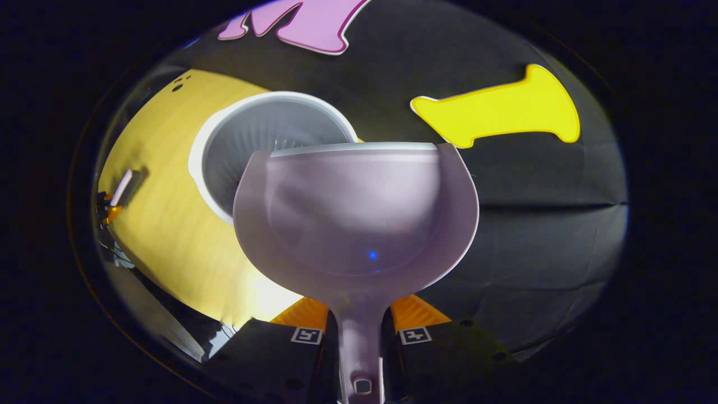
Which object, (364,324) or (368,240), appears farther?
(368,240)

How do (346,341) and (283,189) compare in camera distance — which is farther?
(283,189)

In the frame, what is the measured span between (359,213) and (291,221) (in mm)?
67

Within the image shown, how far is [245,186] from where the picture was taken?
143 mm

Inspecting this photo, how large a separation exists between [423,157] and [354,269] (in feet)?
0.440

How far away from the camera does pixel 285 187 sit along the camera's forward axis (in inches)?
6.55

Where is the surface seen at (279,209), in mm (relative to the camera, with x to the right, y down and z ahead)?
(-79, 3, 165)

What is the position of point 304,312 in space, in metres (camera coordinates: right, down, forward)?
(-0.035, 0.075, 0.090)

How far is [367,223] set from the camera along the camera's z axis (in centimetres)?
16.4

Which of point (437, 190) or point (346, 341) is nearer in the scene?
point (346, 341)

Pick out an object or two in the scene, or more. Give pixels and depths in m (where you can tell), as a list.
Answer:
- broom (120, 188)
- lilac dustpan (356, 216): 0.165 m
- black cloth wall (533, 185)
- bin (263, 140)

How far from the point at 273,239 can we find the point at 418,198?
0.475ft

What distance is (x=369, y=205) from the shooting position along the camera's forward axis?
0.165m

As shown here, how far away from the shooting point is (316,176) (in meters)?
0.165

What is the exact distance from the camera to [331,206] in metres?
0.166

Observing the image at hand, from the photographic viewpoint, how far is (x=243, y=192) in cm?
14.1

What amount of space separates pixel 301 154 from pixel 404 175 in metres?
0.102

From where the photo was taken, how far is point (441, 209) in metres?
0.160
